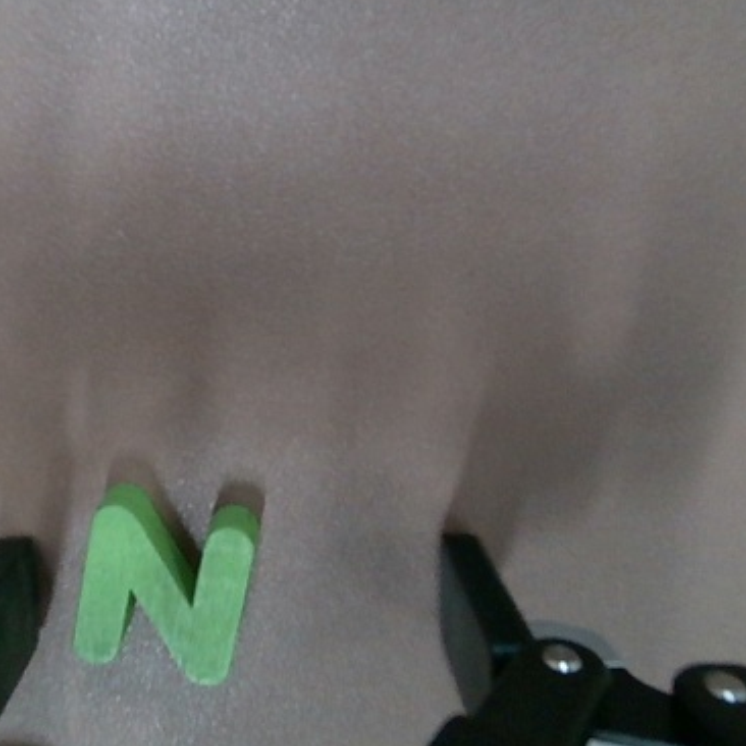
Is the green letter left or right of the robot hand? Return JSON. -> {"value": "left"}
